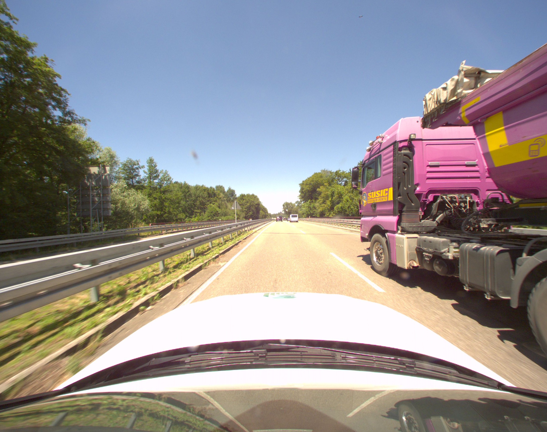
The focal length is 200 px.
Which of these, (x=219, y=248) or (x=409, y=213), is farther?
(x=219, y=248)

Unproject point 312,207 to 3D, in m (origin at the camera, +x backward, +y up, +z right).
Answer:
(-57.98, 1.96, 9.98)

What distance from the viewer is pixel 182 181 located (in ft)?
254

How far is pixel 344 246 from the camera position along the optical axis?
9.02 metres

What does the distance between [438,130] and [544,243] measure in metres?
2.13

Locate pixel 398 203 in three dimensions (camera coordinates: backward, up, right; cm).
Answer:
(-434, 24, 257)

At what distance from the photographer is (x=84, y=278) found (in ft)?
9.99

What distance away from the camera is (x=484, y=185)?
11.8ft

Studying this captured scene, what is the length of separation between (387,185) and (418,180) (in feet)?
3.56

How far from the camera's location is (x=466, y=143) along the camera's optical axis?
357 centimetres

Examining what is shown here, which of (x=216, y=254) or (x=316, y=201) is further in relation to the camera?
(x=316, y=201)

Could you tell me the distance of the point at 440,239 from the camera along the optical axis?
3.17m

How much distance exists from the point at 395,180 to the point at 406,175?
39 cm

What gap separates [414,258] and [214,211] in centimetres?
7555

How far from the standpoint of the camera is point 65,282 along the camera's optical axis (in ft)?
9.13

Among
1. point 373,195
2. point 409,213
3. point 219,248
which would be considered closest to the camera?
point 409,213

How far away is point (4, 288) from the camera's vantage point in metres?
2.13

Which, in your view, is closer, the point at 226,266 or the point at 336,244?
the point at 226,266

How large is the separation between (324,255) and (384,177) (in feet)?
11.2

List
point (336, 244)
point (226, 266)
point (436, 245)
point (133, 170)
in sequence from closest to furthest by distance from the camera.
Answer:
point (436, 245) < point (226, 266) < point (336, 244) < point (133, 170)

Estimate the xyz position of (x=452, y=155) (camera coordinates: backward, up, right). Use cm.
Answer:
(-354, 102, 304)

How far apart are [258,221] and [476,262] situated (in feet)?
83.5

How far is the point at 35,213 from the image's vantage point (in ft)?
42.2
